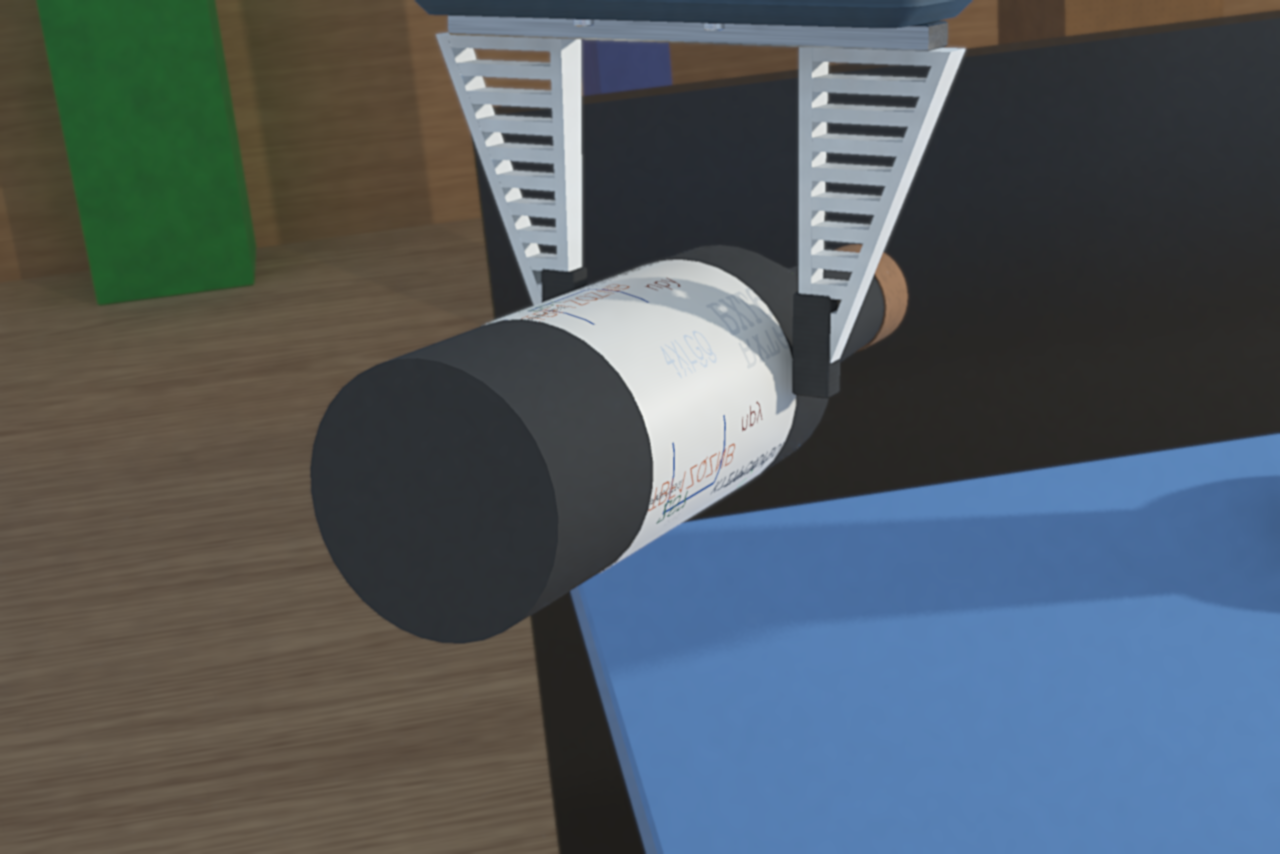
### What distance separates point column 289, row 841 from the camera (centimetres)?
Close to 184.7 centimetres.

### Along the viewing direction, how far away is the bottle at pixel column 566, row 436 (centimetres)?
That's 40.2 centimetres.

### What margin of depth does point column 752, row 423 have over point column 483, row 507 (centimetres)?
6.9 centimetres.

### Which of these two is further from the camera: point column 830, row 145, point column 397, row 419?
Probably point column 830, row 145.

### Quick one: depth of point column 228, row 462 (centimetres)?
268.5 centimetres, roughly.

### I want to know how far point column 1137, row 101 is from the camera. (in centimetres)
Roughly 116.2 centimetres from the viewpoint.

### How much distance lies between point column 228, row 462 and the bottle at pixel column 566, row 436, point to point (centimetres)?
The distance is about 234.5 centimetres.

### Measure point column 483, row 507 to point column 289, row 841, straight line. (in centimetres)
Around 151.7 centimetres, point to point.

